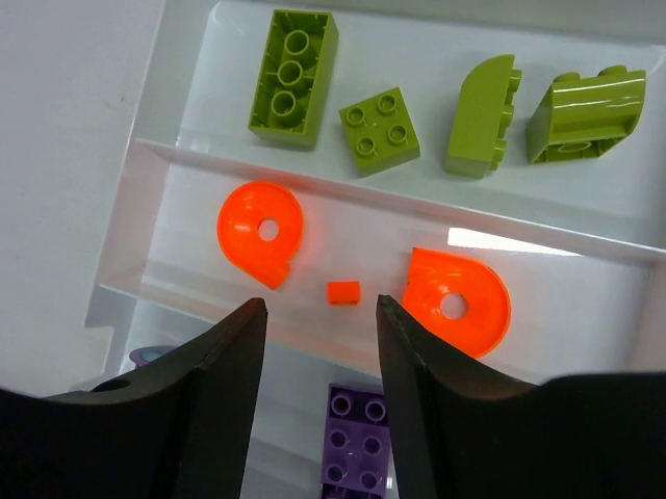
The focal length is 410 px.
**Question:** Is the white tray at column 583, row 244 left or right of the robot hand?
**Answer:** Right.

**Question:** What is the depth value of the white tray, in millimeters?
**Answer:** 183 millimeters.

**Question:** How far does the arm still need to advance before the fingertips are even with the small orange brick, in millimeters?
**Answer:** 39 millimeters.

